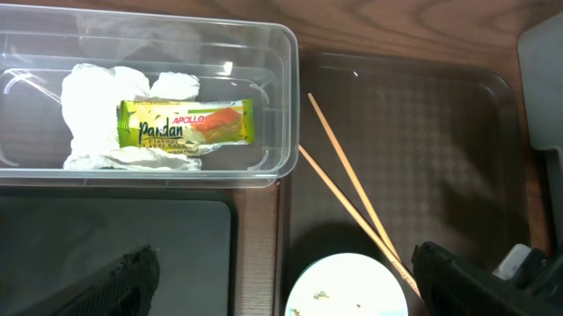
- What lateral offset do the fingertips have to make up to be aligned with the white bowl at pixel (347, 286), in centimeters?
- Right: 6.8 centimeters.
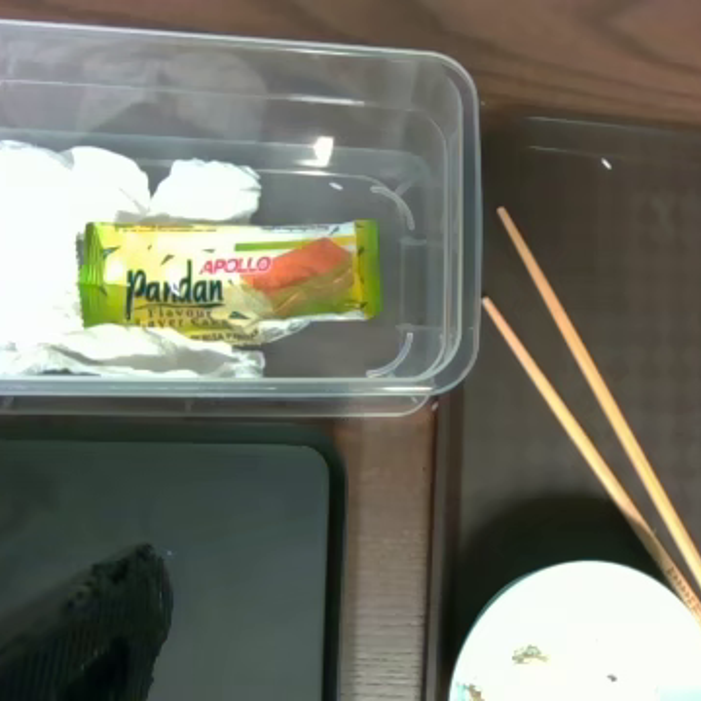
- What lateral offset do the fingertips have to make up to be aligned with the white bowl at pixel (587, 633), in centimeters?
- Right: 6.8 centimeters.
